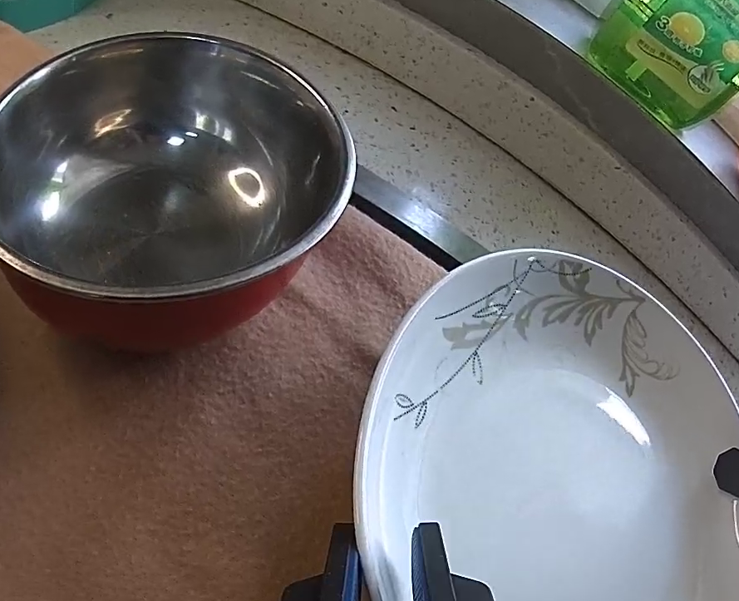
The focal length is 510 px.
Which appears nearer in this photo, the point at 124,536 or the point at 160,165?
the point at 124,536

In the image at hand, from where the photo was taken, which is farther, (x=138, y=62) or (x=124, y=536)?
(x=138, y=62)

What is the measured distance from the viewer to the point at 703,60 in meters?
0.223

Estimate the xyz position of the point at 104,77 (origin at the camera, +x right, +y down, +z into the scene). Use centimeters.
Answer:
(-8.6, -7.8, 14.3)

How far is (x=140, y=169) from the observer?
0.158 metres

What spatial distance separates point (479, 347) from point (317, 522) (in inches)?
3.04

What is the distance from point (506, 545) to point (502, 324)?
0.075 meters

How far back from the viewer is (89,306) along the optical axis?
0.329 feet

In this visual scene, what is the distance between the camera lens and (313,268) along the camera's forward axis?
188mm

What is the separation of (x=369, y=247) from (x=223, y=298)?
0.310 feet

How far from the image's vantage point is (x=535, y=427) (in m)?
0.172

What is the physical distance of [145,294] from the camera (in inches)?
3.94

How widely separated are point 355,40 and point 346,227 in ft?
0.623

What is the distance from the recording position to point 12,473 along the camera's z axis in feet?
0.381

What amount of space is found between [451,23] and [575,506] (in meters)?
0.286

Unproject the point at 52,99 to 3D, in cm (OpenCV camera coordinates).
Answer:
(-9.8, -6.9, 13.1)

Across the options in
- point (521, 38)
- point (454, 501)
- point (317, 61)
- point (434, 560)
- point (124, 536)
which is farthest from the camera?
point (317, 61)

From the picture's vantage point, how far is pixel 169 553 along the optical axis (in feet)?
0.400

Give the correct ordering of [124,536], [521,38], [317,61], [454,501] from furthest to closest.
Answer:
[317,61]
[521,38]
[454,501]
[124,536]

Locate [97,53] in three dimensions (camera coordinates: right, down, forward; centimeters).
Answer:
(-8.8, -8.6, 13.8)

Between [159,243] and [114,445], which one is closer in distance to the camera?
[114,445]

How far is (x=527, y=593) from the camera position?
0.138m

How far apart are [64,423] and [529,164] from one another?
304 millimetres
